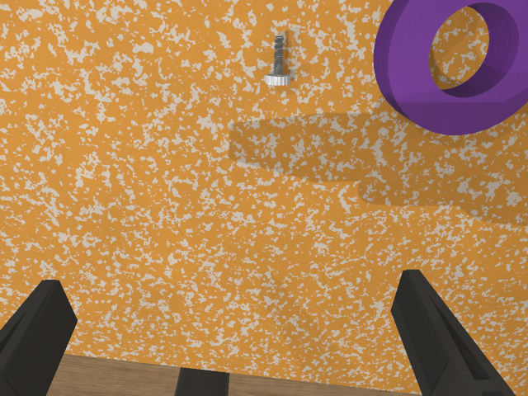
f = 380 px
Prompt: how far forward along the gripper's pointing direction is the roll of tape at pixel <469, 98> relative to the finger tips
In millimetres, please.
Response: around 72 millimetres

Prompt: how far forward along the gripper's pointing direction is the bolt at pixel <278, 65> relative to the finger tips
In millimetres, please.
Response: around 88 millimetres

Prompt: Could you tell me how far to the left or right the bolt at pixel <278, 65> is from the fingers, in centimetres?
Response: right by 1.6 centimetres

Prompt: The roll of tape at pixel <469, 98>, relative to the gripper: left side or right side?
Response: right

